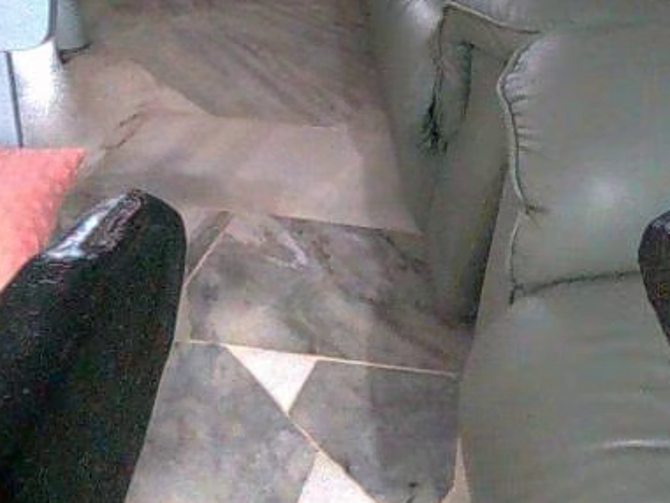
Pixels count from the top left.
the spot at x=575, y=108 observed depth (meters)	0.57
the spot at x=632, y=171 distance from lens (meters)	0.53
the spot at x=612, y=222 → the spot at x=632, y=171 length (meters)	0.04
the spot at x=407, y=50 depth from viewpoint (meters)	1.01
